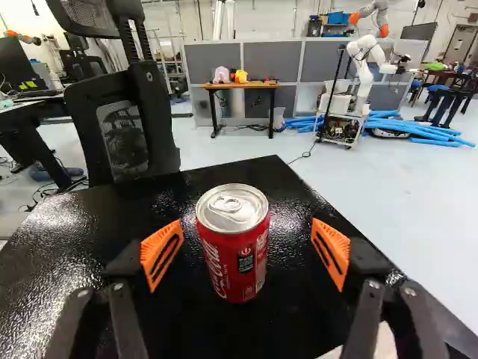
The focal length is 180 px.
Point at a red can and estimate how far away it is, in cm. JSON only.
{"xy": [235, 258], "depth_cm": 13.2}
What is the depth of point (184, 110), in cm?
424.0
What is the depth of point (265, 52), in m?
2.47
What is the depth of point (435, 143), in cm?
242.3
